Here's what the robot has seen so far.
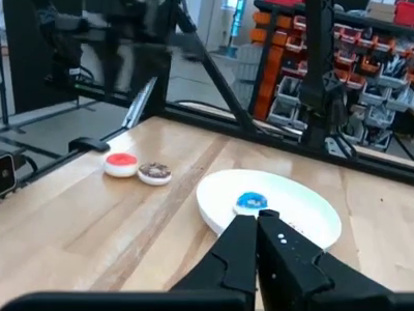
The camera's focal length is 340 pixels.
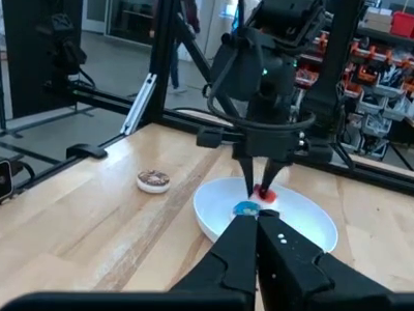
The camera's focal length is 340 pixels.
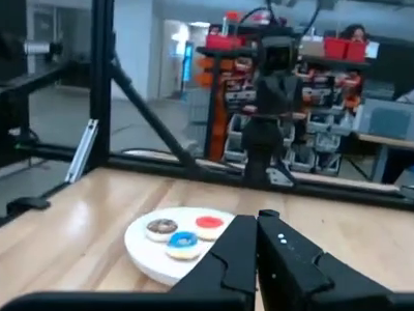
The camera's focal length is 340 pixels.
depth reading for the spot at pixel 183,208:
54.1 cm
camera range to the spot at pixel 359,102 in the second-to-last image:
205.2 cm
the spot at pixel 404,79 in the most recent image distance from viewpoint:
378.8 cm
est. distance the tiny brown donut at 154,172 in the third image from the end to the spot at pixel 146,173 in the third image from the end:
1.3 cm
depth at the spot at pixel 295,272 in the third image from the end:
6.3 cm
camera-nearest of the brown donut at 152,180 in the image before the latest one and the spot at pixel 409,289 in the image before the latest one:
the spot at pixel 409,289 in the image before the latest one
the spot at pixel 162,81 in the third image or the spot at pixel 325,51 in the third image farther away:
the spot at pixel 162,81 in the third image
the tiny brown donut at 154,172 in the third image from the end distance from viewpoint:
49.1 cm
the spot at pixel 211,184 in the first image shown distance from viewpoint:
47.8 cm
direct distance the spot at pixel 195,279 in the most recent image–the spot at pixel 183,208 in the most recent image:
48.4 cm
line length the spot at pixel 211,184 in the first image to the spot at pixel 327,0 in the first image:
37.3 cm
